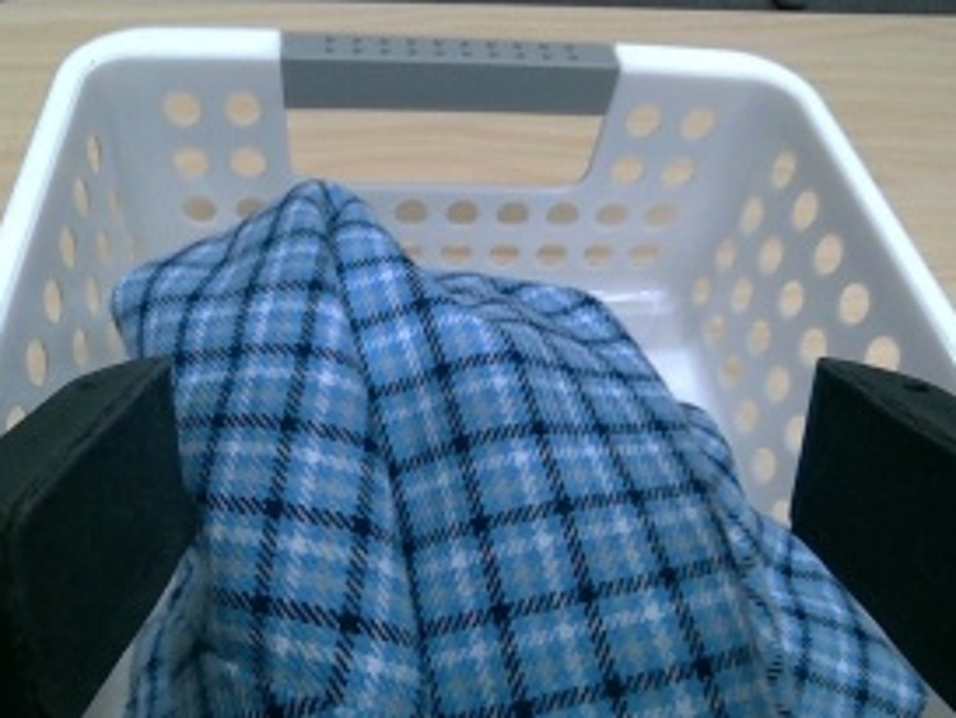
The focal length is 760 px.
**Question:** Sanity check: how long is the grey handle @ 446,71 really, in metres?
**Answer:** 0.079m

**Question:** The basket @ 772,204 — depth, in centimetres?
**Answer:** 18.7cm

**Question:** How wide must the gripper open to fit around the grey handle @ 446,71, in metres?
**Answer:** 0.016m

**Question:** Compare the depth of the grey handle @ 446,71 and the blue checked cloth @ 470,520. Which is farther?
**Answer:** the grey handle

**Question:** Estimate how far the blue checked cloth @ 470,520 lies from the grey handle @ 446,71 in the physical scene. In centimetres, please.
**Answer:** 11.8cm

